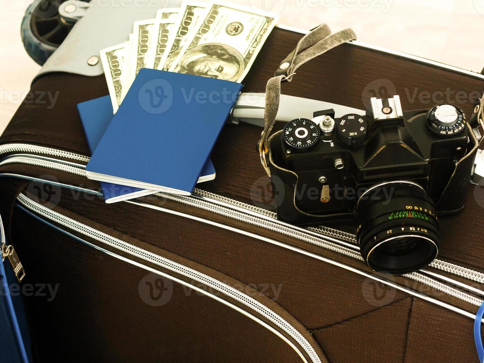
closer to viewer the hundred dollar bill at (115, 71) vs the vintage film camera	The vintage film camera.
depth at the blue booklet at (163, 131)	754 millimetres.
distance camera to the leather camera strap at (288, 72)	703 millimetres.
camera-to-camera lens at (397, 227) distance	629 millimetres.
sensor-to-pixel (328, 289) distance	686 millimetres.
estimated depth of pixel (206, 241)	715 millimetres.
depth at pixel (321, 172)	666 millimetres.
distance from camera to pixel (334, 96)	769 millimetres.
